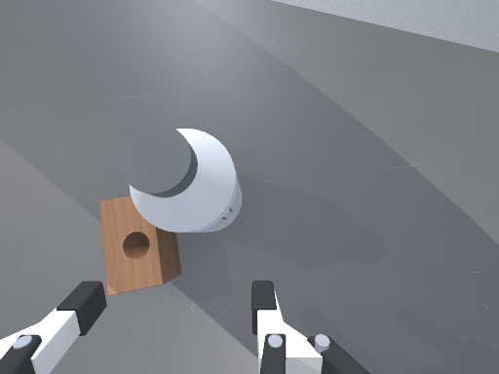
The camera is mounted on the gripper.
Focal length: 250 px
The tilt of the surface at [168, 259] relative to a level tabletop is 90°.
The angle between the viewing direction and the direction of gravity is 10°.
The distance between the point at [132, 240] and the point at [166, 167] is 12 cm.
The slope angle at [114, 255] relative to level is 0°.
